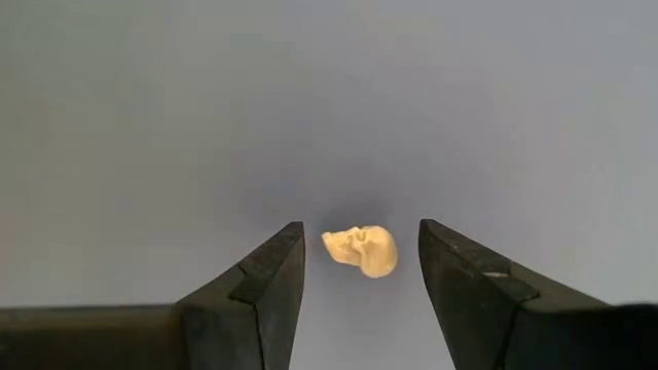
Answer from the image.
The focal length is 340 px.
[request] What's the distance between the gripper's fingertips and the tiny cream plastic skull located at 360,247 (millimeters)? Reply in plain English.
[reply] The gap between the jaw tips and the tiny cream plastic skull located at 360,247 is about 2 millimeters.
